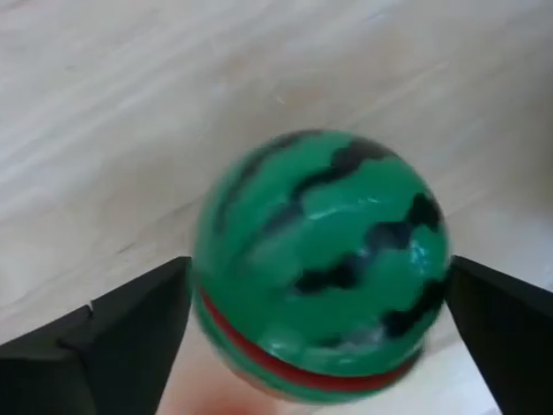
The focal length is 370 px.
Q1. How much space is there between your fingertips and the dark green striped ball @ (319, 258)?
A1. Looks like 31 millimeters.

